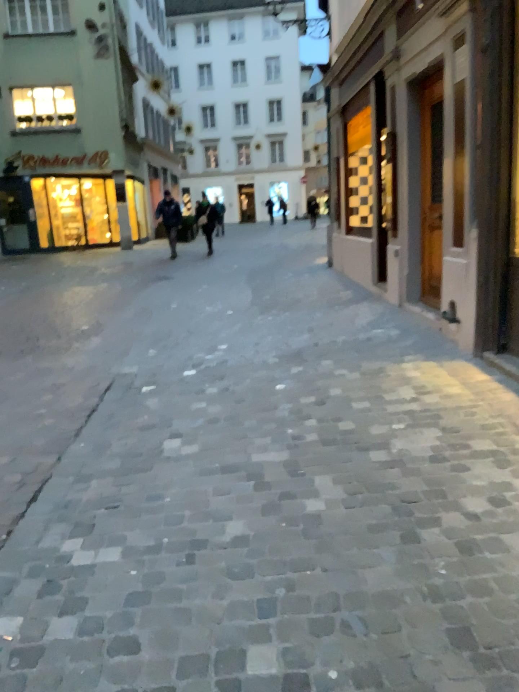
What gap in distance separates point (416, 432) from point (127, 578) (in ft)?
5.55

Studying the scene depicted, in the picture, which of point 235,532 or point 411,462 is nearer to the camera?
point 235,532

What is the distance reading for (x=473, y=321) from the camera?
4375 mm

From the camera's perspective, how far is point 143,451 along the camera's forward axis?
124 inches

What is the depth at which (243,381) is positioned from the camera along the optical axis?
4188 mm

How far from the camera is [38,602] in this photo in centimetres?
198

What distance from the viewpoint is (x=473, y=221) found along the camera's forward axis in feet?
14.0

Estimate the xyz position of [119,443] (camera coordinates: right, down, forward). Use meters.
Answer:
(-0.79, 0.59, 3.28)

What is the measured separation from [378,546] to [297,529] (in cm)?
33

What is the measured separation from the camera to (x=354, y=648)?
5.46ft

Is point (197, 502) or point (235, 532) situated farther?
point (197, 502)

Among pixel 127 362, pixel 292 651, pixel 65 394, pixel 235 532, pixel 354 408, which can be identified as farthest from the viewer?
pixel 127 362

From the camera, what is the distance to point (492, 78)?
3.92m

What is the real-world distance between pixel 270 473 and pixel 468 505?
899mm

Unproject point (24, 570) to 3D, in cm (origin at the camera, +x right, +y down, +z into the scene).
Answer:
(-88, 87, 218)

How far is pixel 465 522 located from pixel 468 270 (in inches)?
101

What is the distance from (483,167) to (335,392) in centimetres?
195

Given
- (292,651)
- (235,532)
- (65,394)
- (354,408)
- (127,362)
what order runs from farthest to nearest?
1. (127,362)
2. (65,394)
3. (354,408)
4. (235,532)
5. (292,651)

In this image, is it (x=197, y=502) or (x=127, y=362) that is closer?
(x=197, y=502)

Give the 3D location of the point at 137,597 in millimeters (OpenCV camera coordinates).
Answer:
(-410, 882, 1969)

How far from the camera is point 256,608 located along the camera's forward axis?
1866 mm

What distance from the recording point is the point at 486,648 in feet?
5.36

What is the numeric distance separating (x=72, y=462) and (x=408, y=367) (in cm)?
237
